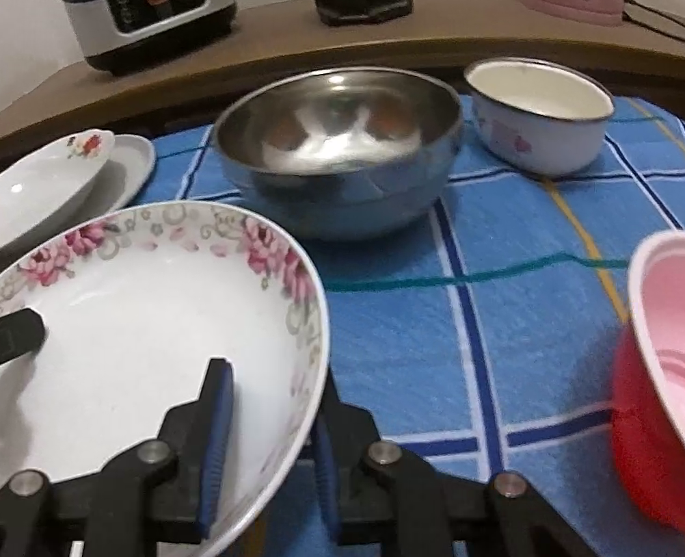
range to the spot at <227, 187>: 26.1 centimeters
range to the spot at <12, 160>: 38.3 centimeters
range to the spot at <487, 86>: 26.2 centimeters
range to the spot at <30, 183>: 30.5 centimeters
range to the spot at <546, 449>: 12.9 centimeters
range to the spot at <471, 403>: 14.7 centimeters
